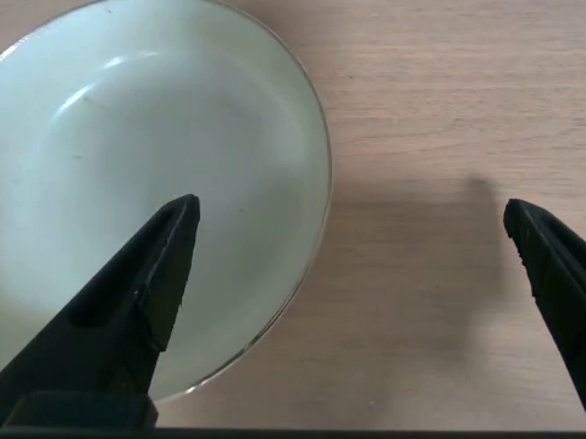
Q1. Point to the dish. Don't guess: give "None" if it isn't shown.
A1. (120, 183)

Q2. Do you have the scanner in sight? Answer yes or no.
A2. No.

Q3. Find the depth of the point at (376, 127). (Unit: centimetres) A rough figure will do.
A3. Around 16 cm.

